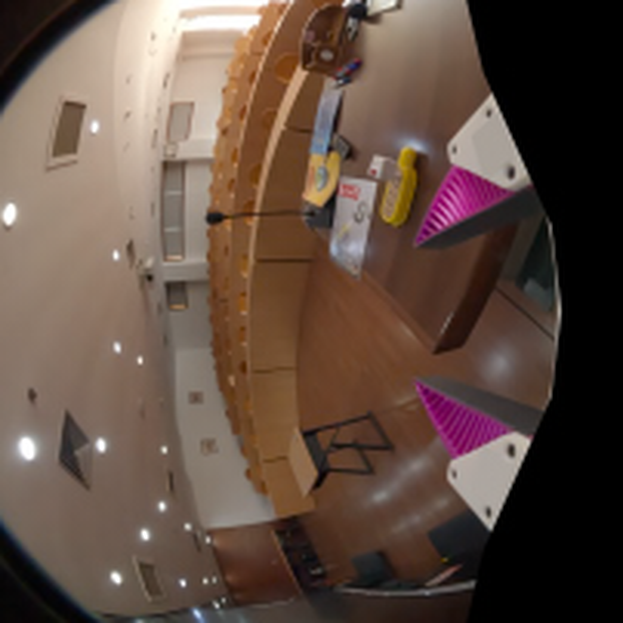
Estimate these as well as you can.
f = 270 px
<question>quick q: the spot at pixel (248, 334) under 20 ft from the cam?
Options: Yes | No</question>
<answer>Yes</answer>
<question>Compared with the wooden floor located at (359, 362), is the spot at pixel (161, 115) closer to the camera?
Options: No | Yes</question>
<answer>No</answer>
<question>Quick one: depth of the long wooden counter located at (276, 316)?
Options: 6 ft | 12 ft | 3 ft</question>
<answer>12 ft</answer>
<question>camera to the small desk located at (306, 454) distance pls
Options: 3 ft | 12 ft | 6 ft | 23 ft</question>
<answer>6 ft</answer>
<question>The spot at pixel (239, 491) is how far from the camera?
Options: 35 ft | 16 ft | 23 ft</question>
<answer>16 ft</answer>
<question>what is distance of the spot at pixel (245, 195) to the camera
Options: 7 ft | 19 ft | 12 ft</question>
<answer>12 ft</answer>
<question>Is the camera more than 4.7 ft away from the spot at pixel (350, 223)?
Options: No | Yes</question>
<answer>No</answer>
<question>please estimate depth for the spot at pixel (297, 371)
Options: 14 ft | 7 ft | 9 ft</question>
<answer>14 ft</answer>
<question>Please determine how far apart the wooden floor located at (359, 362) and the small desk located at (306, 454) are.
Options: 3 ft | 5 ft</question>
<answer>3 ft</answer>
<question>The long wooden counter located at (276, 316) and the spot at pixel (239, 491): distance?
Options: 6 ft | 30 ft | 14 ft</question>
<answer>14 ft</answer>
